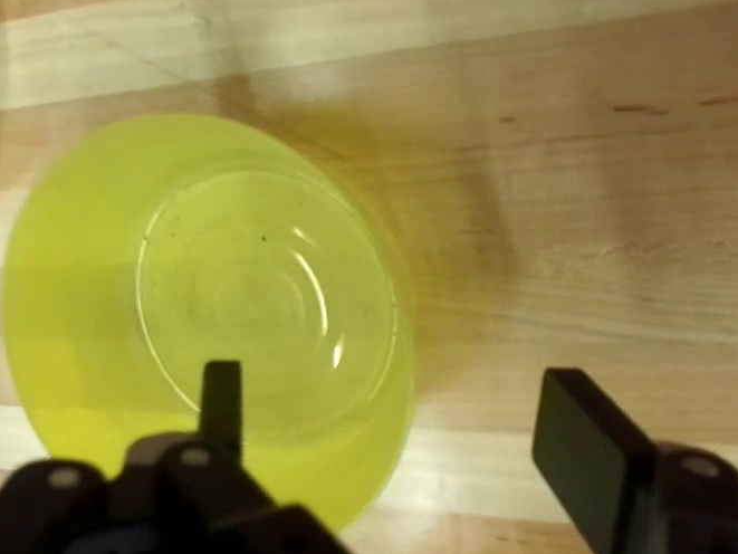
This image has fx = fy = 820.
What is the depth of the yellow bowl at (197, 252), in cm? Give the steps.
Real size ~ 12.6 cm
Edge pixels: (6, 258), (411, 356)
Size in pixels = sqrt((411 - 6)**2 + (356 - 258)**2) = 417 px
Depth = focal length * real size / size in pixels = 820 * 12.6 / 417 = 24.8 cm
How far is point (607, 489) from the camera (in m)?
0.14
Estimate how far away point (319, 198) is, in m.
0.23
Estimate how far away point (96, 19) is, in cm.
24.7
